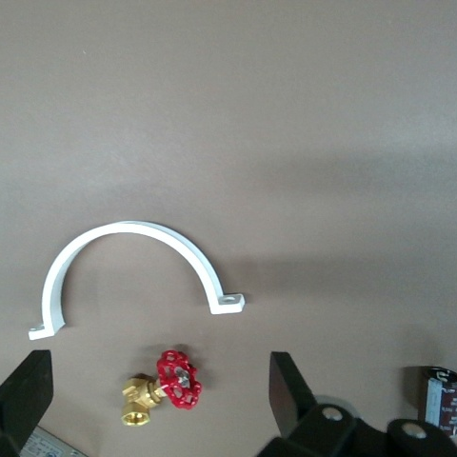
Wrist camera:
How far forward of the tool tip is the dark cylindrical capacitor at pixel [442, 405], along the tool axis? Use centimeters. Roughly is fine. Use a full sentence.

Measured along the approach axis, the fingertips are short of the dark cylindrical capacitor at pixel [442, 405] by 12 centimeters.

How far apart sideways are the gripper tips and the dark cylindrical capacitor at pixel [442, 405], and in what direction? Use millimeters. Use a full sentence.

The sideways correction needed to align the end effector with the dark cylindrical capacitor at pixel [442, 405] is 217 millimeters right.

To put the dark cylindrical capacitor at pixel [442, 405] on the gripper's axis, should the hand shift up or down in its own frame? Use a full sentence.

In the gripper's frame, the vertical direction toward the dark cylindrical capacitor at pixel [442, 405] is down.

